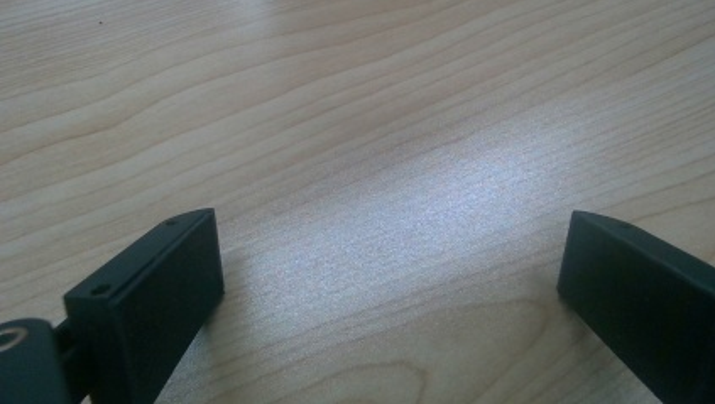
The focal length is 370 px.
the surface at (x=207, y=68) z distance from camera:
14 cm
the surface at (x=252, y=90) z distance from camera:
13 cm
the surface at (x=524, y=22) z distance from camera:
15 cm
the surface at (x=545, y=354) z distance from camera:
9 cm
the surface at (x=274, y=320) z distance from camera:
10 cm
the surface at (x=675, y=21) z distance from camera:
15 cm
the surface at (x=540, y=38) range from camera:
15 cm
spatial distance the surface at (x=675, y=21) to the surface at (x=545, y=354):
15 cm
